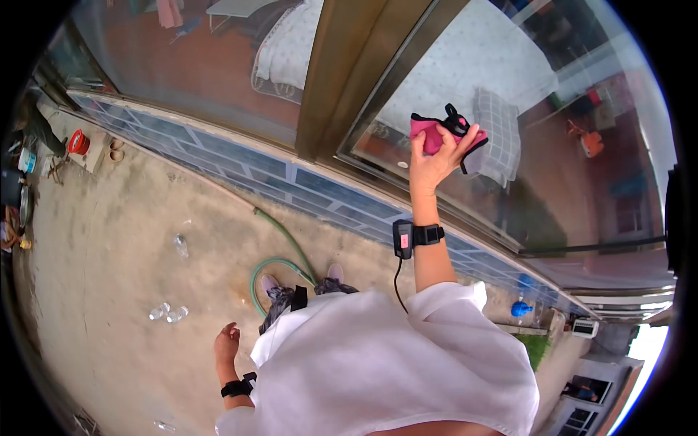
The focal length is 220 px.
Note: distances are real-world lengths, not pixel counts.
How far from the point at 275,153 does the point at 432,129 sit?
44.5cm

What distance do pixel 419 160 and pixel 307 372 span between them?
0.354 m

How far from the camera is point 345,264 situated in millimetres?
1364

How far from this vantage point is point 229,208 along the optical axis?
124.2 centimetres

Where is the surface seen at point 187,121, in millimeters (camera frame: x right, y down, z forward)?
(-488, -312, 533)

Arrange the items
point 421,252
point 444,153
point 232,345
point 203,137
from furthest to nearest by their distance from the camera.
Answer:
point 203,137, point 232,345, point 421,252, point 444,153

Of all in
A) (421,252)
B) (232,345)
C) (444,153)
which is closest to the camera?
(444,153)

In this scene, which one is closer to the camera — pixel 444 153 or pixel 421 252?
pixel 444 153

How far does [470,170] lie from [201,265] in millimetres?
1396

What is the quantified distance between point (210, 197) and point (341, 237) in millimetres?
873

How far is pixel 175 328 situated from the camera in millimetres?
1021

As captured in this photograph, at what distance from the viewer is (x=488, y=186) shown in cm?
178.6

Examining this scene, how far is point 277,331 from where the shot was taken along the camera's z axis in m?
0.367

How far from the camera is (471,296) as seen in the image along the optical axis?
0.313 meters

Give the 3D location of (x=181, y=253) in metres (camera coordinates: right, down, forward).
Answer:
(-0.972, 0.200, 1.093)

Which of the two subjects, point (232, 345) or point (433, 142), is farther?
point (232, 345)

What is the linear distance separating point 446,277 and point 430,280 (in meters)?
0.032

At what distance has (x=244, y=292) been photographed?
120.7cm

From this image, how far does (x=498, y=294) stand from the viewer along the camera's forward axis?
1666 mm

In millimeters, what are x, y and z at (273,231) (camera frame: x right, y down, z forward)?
(-414, 69, 1295)

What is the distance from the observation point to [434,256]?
0.377 metres

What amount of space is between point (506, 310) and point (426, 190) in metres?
2.248
